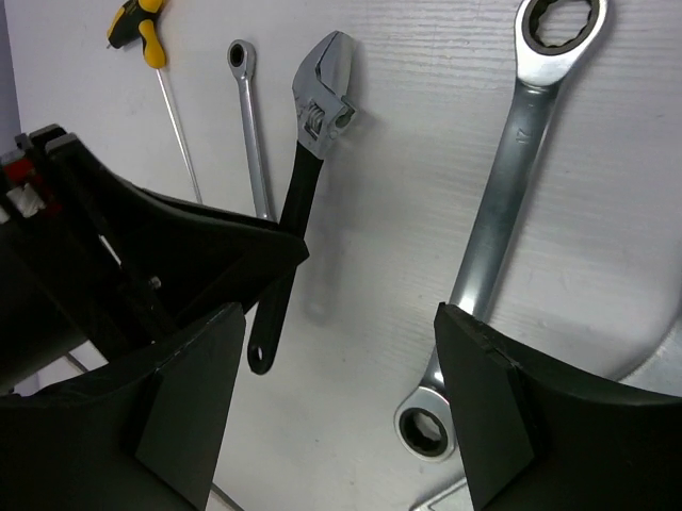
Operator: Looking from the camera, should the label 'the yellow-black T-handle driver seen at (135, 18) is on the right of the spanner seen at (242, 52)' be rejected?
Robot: Yes.
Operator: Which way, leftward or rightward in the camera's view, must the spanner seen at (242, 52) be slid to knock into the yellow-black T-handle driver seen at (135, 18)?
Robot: Leftward.
